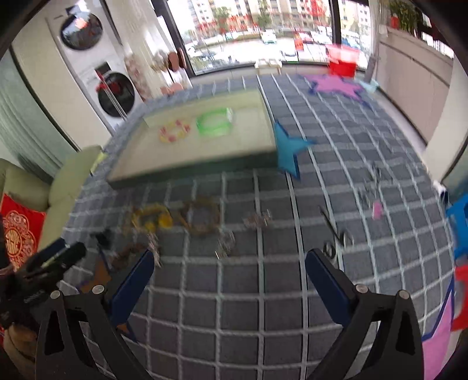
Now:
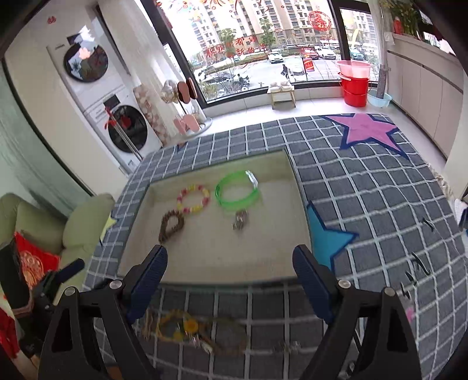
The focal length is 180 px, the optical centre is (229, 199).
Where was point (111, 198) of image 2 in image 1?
[99, 147]
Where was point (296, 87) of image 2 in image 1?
[284, 65]
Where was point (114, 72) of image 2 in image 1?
[108, 42]
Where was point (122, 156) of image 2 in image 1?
[109, 120]
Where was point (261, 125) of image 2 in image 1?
[242, 77]
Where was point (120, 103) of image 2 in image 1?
[111, 70]
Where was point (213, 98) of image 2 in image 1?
[202, 70]
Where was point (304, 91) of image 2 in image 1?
[291, 69]
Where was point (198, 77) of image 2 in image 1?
[188, 51]
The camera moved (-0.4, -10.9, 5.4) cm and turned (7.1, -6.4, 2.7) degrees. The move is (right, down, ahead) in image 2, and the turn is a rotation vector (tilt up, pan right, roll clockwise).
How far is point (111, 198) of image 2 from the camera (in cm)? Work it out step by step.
Match in image 1: (99, 147)
Lens distortion: too large to triangulate
Depth: about 63.6 cm
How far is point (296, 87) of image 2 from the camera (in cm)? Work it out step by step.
Match in image 1: (284, 65)
Lens distortion: too large to triangulate
Depth: about 152.6 cm
